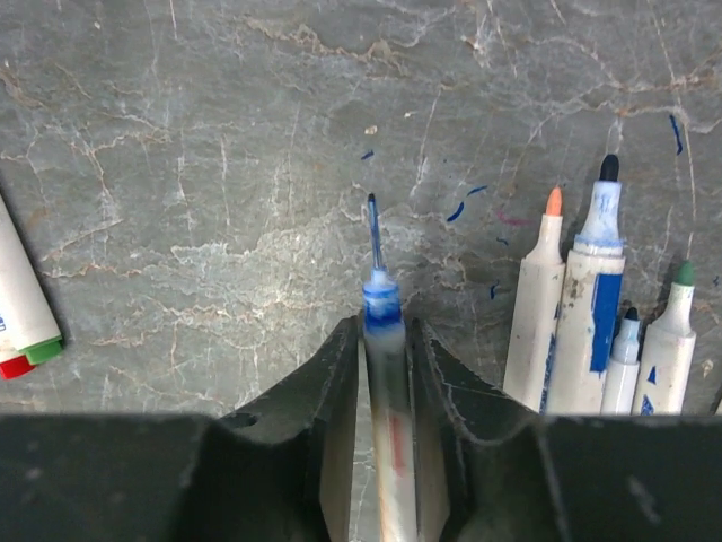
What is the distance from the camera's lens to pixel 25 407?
0.190 meters

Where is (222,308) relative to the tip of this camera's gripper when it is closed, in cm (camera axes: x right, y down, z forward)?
(-5.4, -0.5, 1.7)

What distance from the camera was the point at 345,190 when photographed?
150mm

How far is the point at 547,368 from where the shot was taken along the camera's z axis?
13.7cm

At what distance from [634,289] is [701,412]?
0.043 meters

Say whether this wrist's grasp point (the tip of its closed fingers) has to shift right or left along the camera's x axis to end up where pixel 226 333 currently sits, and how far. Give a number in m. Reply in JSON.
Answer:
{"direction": "left", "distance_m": 0.053}

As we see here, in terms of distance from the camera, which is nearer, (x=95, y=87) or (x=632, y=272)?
(x=632, y=272)

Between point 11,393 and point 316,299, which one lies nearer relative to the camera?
point 316,299

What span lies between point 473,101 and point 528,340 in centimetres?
7.0

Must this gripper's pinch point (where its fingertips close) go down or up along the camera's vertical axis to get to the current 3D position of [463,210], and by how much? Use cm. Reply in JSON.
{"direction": "up", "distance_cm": 3.5}

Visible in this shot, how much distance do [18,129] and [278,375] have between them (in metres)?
0.121

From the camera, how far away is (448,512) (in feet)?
0.203

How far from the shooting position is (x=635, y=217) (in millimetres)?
133

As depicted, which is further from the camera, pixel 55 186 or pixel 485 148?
pixel 55 186

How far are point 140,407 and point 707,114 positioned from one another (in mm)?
203

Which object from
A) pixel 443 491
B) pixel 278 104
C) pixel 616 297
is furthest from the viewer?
pixel 278 104

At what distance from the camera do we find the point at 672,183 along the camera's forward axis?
0.130 metres

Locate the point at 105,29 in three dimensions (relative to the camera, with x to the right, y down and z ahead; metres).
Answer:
(-0.081, -0.076, 0.159)

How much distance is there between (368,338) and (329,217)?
42 millimetres

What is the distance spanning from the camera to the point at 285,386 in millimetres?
92

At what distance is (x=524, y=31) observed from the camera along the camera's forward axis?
13.2 cm

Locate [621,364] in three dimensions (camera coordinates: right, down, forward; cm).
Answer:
(7.4, 2.6, 13.3)

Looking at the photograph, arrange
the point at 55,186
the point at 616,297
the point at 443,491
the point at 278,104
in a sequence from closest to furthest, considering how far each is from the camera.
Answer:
the point at 443,491 → the point at 616,297 → the point at 278,104 → the point at 55,186

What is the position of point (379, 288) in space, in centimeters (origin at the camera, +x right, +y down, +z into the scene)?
(0.5, 0.5, 12.7)

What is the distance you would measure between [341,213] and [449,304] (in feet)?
0.143

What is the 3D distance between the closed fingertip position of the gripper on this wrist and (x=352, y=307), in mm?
14

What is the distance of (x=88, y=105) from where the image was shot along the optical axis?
164 millimetres
